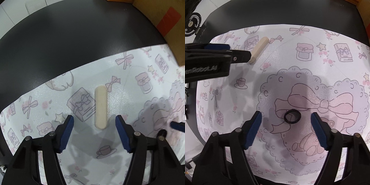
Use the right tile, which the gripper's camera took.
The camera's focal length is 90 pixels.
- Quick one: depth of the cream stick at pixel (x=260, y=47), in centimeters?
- 15.2 centimeters.
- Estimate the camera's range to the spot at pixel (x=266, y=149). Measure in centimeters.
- 15.1 centimeters.
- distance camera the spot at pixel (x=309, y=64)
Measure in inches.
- 5.3 inches.
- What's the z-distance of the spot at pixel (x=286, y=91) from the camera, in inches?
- 5.7 inches.
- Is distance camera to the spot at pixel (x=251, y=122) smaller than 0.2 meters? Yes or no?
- Yes.
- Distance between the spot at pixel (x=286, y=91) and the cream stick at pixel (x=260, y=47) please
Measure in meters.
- 0.099 meters.
